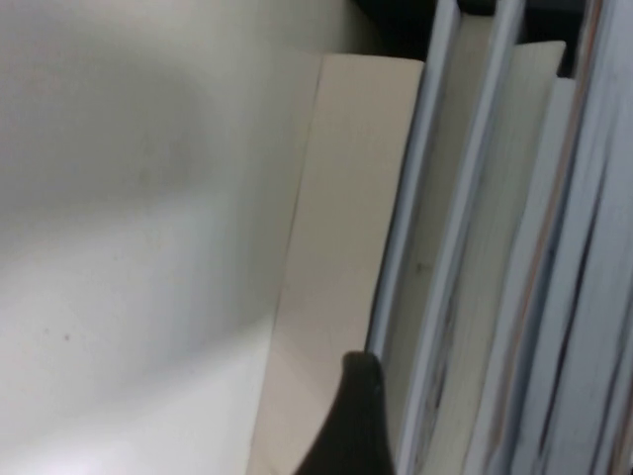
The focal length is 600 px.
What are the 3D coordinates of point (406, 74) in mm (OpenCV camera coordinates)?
(31, -56, 197)

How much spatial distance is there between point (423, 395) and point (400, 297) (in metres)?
0.035

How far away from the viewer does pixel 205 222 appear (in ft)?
0.569

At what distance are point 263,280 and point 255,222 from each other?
2.4 cm

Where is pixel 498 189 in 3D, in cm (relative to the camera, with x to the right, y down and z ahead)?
(6.1, -1.8, 19.6)

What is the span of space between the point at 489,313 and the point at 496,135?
5.9 centimetres

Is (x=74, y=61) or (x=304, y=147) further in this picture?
(x=304, y=147)

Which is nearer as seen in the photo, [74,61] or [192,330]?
[74,61]

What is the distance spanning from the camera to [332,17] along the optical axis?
0.220 metres

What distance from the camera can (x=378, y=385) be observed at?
0.315 feet

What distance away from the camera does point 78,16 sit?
122 millimetres

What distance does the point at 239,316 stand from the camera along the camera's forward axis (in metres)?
0.202

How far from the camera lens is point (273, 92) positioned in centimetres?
19.5

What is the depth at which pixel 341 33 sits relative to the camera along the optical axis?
0.229 meters

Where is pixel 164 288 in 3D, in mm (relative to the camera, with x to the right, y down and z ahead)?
(-40, 12, 162)

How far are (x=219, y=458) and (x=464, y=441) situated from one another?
0.086 m

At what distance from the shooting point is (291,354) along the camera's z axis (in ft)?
0.742

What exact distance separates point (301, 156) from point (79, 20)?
0.353ft

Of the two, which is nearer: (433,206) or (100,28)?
(100,28)

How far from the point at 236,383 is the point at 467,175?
10.6 cm

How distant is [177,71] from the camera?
15.2 cm
